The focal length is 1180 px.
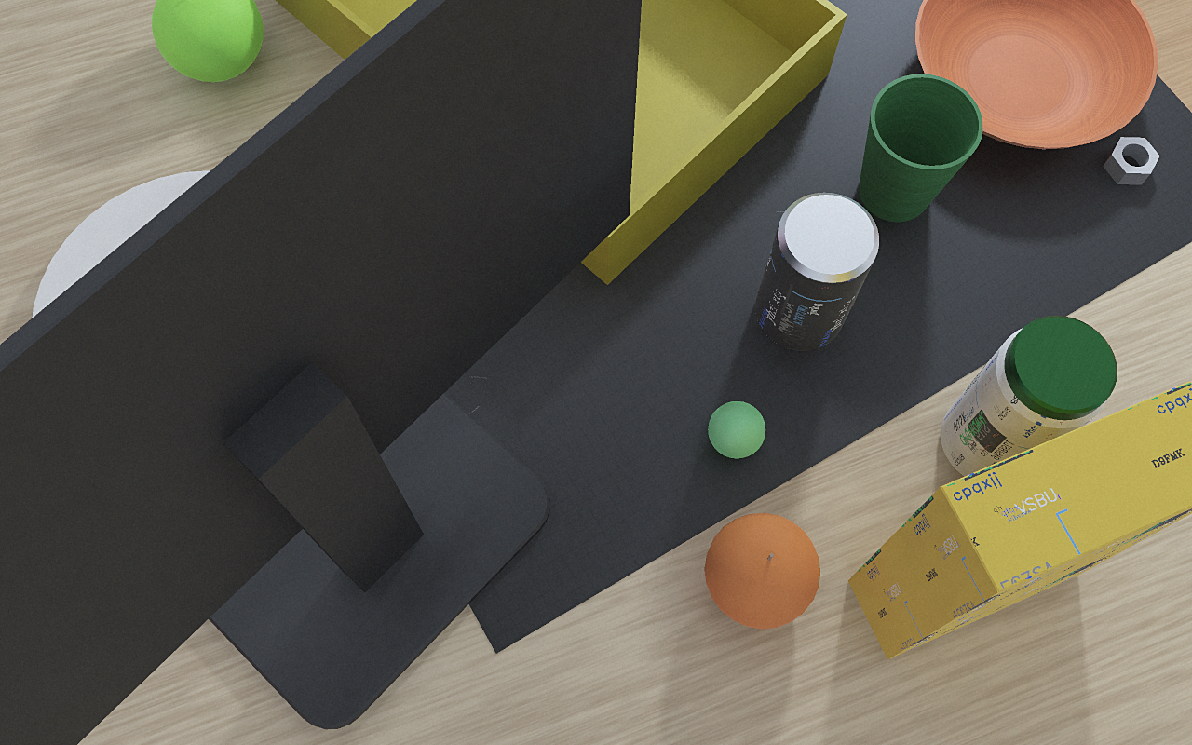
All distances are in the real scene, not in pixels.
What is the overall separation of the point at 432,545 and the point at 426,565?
1.4 cm

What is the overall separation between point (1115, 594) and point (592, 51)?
52.1 centimetres

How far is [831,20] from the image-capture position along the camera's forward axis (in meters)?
0.884

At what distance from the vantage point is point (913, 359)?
0.865m

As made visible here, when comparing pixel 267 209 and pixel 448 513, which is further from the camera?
pixel 448 513

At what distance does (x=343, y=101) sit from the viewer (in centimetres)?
44.2

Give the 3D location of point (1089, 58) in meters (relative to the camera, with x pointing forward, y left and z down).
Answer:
(0.951, -0.396, -0.253)

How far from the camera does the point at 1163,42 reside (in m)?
1.827

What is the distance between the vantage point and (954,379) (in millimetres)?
860

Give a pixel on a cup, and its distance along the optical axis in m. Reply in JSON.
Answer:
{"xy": [918, 136], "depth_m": 0.893}

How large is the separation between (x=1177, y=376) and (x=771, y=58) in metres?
0.393

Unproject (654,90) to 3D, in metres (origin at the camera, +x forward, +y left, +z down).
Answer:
(0.947, -0.047, -0.225)

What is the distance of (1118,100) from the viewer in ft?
3.018

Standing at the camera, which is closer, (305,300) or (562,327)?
(305,300)

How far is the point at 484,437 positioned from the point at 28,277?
1.219 ft

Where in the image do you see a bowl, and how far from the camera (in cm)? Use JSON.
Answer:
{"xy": [1043, 64], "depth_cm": 95.5}

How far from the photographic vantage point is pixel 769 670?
78.4cm

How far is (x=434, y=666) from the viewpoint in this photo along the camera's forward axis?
30.90 inches

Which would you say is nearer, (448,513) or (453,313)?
(453,313)
